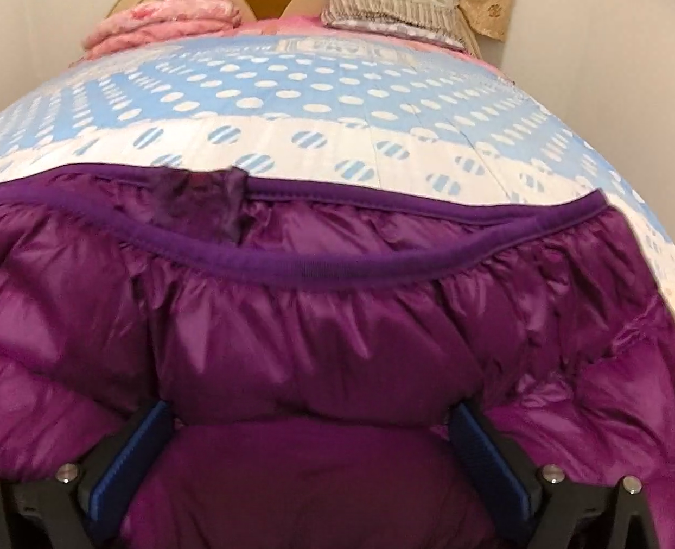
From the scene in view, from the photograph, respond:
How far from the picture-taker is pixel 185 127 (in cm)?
28.2

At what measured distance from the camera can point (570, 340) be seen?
130 mm

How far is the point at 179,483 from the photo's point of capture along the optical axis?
0.241 ft

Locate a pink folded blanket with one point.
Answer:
(159, 16)

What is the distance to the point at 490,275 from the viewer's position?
116mm

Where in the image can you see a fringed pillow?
(389, 4)

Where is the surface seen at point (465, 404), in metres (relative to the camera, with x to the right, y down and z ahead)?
(0.045, 0.043, 0.102)

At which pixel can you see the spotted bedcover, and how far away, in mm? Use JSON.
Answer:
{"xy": [319, 96], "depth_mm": 364}

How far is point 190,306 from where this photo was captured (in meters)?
0.097

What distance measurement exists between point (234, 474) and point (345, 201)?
0.110 m

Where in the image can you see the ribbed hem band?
(351,264)

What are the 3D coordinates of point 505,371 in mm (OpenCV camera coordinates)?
(68, 37, 116)

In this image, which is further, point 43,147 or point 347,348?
point 43,147

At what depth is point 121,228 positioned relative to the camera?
10.3cm

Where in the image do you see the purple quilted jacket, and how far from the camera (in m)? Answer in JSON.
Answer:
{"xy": [319, 329], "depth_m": 0.099}

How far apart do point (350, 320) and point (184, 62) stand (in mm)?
674

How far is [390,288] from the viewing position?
0.106 meters

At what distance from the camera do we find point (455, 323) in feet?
0.361

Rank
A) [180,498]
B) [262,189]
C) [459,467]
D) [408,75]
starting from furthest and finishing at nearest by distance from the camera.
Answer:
1. [408,75]
2. [262,189]
3. [459,467]
4. [180,498]

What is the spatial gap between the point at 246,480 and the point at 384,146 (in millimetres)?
274

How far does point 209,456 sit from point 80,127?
1.428ft

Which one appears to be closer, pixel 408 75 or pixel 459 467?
pixel 459 467
